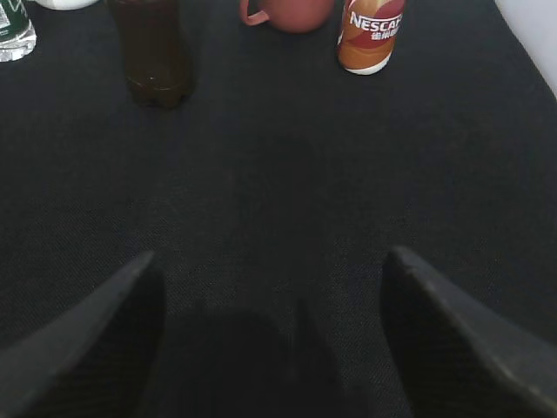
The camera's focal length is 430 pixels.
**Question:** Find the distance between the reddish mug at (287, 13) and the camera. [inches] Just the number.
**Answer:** 15.6

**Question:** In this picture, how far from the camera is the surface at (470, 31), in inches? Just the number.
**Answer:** 16.9

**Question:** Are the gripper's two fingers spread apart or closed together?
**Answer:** Spread apart

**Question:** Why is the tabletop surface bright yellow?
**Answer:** The surface isn't yellow; it is black.

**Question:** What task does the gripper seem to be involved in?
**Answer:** Handling tabletop drink items

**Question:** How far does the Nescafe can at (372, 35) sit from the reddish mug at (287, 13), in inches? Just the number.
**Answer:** 3.6

